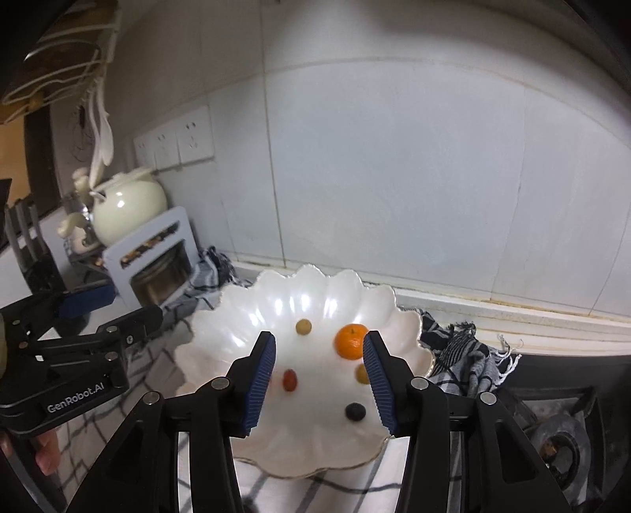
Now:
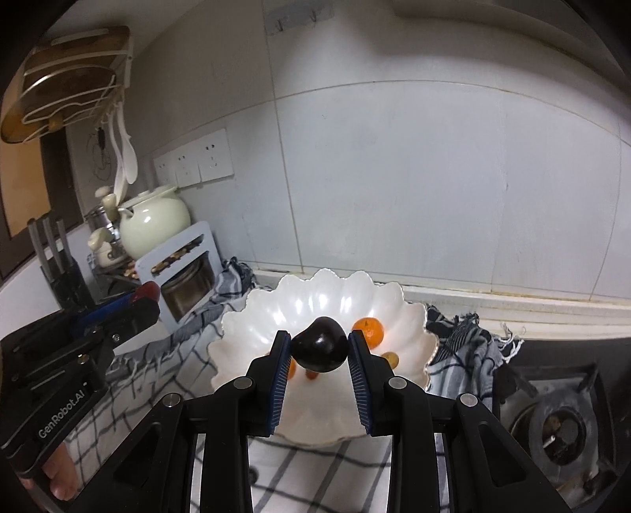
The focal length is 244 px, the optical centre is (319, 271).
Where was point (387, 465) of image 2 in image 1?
[370, 490]
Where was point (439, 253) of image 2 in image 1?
[438, 255]
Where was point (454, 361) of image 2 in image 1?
[448, 377]
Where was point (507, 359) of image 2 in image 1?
[503, 376]
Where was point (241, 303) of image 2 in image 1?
[216, 299]
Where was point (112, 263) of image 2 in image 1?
[86, 250]
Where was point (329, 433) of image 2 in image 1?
[306, 461]
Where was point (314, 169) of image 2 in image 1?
[302, 153]
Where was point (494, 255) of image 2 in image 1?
[497, 262]
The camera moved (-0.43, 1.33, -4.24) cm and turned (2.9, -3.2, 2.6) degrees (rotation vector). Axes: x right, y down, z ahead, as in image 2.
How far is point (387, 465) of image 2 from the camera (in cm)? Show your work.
Same point in image 1: (370, 490)
Lens distortion: too large to triangulate
Estimated depth ≈ 18.6 cm
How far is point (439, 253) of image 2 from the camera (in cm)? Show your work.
Same point in image 1: (438, 255)
Lens distortion: too large to triangulate
Estimated depth ≈ 34.0 cm
